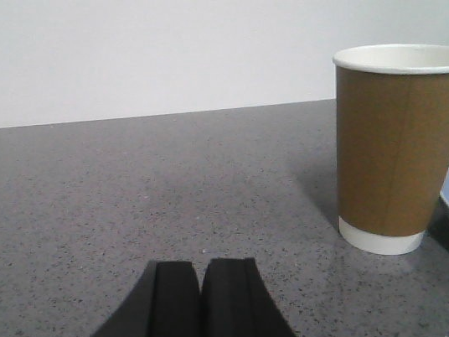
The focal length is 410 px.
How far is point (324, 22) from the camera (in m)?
0.622
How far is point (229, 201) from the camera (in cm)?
38.3
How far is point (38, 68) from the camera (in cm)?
60.8
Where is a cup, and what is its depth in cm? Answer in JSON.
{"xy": [405, 95], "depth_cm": 23.9}
